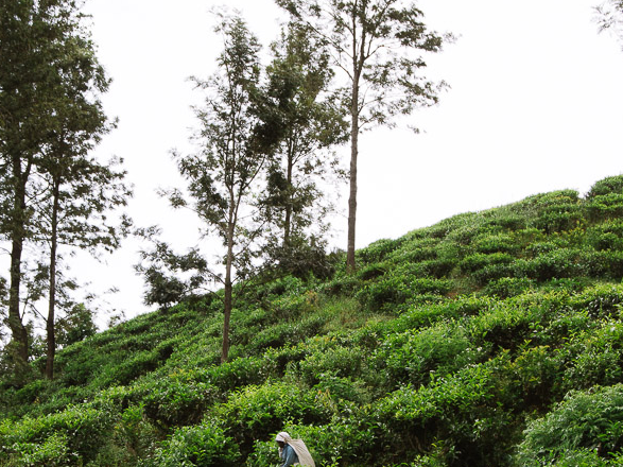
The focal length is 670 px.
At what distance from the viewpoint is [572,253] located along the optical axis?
20261 millimetres

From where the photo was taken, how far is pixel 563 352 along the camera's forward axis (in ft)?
42.2

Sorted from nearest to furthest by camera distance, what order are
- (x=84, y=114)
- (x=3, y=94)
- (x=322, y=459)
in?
1. (x=322, y=459)
2. (x=3, y=94)
3. (x=84, y=114)

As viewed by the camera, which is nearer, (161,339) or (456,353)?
(456,353)

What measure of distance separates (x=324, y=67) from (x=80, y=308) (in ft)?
45.6

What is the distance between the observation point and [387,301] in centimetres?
2097

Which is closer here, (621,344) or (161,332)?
(621,344)

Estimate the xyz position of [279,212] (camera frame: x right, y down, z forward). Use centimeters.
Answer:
(-108, -68, 2225)

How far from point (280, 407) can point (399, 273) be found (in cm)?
972

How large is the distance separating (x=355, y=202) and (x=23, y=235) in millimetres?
12349

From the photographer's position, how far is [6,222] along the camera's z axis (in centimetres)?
2306

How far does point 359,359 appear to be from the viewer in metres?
16.1

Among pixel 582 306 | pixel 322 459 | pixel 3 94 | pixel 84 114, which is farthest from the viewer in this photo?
pixel 84 114

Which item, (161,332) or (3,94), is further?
(161,332)

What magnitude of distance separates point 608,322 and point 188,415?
9590mm

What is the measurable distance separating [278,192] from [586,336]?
37.6 ft

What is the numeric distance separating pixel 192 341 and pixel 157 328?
612 cm

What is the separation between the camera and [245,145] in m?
20.1

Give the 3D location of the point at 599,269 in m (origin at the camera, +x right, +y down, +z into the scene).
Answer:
(8.04, 1.01, 19.25)

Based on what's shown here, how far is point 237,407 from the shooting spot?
47.7 ft

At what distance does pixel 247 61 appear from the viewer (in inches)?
785

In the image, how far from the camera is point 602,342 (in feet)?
41.3

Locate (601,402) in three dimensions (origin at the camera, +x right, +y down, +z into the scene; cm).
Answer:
(441, 259, 1045)
